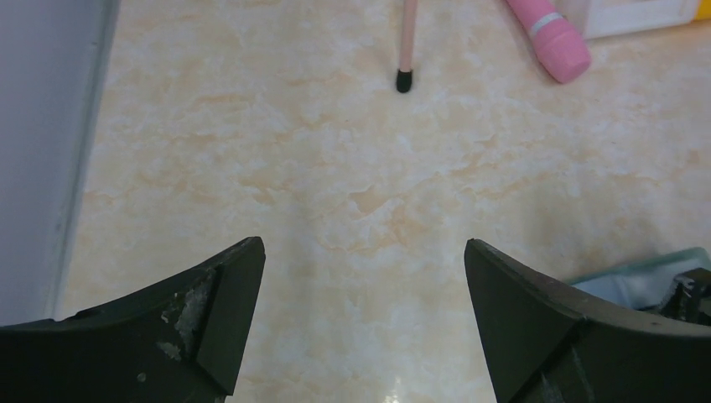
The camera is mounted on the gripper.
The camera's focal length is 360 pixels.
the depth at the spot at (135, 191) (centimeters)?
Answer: I'd say 40.6 centimeters.
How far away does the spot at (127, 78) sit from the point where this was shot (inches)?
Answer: 17.7 inches from the camera.
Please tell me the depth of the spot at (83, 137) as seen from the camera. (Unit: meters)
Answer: Its depth is about 0.445 meters.
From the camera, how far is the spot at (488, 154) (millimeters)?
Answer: Its depth is about 395 millimeters.
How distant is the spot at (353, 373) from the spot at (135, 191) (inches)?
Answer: Close to 12.2 inches.
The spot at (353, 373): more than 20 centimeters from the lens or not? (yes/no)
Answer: yes
